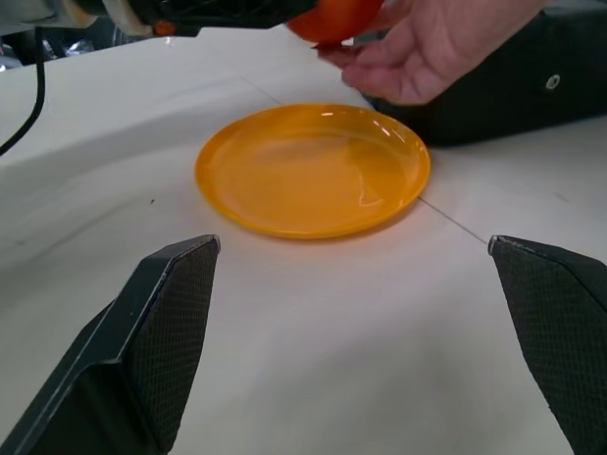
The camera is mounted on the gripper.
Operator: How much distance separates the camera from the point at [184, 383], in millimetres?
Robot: 77 millimetres
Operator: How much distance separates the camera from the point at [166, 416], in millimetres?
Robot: 68 millimetres
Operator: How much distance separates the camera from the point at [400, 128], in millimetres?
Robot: 359 millimetres
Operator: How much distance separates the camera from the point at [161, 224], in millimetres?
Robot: 297 millimetres
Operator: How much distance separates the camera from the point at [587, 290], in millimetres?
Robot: 68 millimetres
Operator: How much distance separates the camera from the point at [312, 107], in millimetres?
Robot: 397 millimetres
